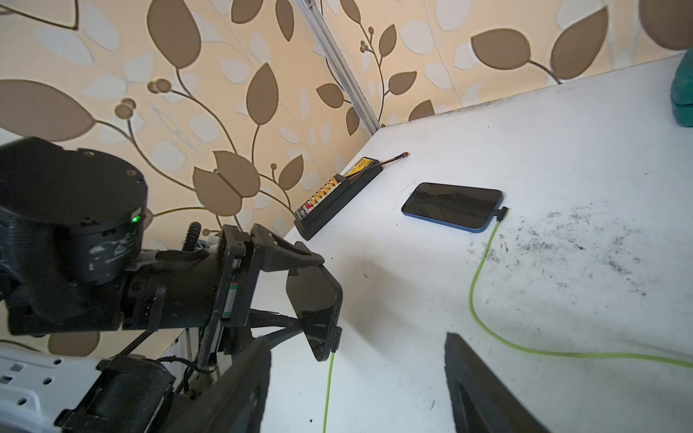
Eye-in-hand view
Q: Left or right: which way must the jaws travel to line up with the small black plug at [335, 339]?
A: Left
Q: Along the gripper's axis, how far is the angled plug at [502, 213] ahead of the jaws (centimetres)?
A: Roughly 22.2 cm
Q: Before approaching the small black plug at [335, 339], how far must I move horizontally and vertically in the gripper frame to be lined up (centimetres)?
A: 1.7 cm left, then 11.3 cm down
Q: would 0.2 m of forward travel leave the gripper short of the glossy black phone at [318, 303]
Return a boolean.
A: False
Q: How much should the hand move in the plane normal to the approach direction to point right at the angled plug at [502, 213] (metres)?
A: 0.193 m right, then 0.055 m down
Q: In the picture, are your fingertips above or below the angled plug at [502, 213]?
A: Below
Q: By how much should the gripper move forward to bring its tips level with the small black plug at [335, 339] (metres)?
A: Roughly 0.091 m
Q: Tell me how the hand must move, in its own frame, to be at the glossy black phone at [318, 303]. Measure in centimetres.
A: 3.5 cm left, then 10.0 cm down, then 12.0 cm forward
